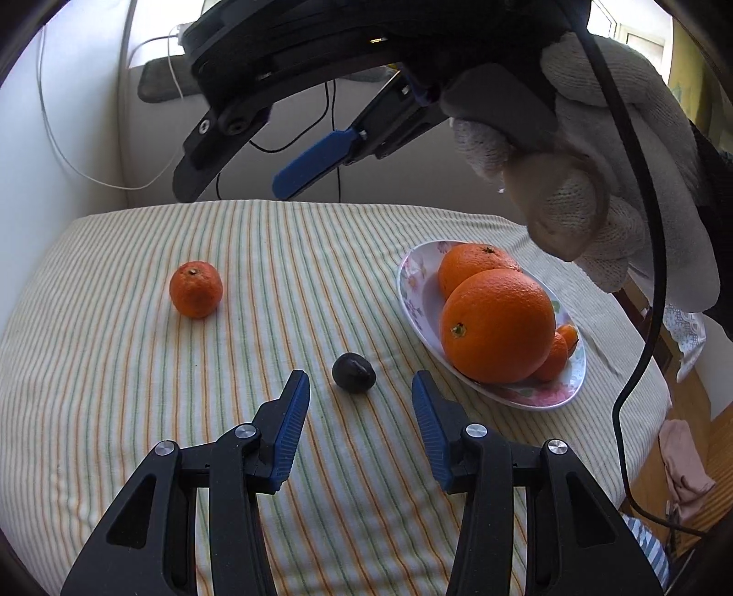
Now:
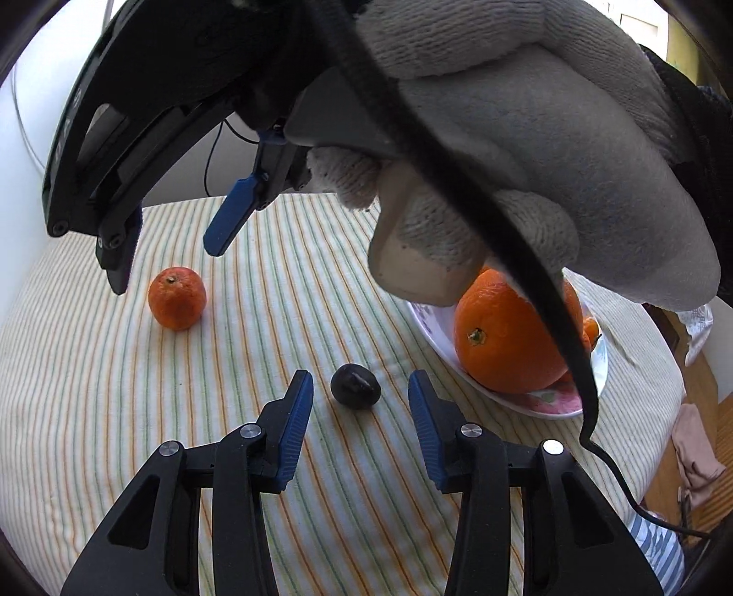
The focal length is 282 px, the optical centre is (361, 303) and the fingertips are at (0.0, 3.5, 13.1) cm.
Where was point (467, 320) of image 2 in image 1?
[451, 316]
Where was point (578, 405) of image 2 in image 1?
[554, 400]
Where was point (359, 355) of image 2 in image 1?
[357, 348]
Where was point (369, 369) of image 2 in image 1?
[365, 359]
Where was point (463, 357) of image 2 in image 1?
[448, 350]
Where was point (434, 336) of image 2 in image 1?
[424, 333]
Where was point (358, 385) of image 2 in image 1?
[356, 370]
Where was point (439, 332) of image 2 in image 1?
[428, 329]
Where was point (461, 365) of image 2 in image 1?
[447, 358]
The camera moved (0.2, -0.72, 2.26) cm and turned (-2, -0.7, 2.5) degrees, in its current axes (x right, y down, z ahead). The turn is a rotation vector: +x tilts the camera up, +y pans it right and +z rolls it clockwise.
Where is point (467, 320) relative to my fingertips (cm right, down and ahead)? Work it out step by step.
In image 1: (451, 316)
Lens distortion: small
With the camera's turn undone = (451, 316) rotated by (2, 0.7, -2.5) degrees = (455, 302)
Disparity in y = 302 - 320 = -18 px
Pixels from centre = 302 - 303 = -1 px
Depth = (focal length * move down - pixels from centre * move ahead) / disparity = (282 * (-0.72) - (-1) * 2.26) / (-18) = (-203.04 - (-2.26)) / (-18) = -200.78 / (-18) = 11.2 cm
Right of the camera: about 4.5 cm
Down from the camera: about 0.7 cm
From the fingertips = (right, down, depth) - fingertips = (4.5, 0.7, 11.2) - (0.0, 3.5, 13.1) = (4.5, -2.8, -1.9) cm
Would the fingertips close on that exact spot? no
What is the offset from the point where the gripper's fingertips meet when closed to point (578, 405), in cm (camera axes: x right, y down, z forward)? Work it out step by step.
In image 1: (554, 400)
Lens distortion: too large to triangulate
Depth: about 12.1 cm
Right of the camera: about 12.8 cm
Down from the camera: about 6.0 cm
From the fingertips = (right, down, depth) - fingertips = (12.8, 6.0, 12.1) - (0.0, 3.5, 13.1) = (12.8, 2.5, -1.0) cm
Would the fingertips close on that exact spot? no
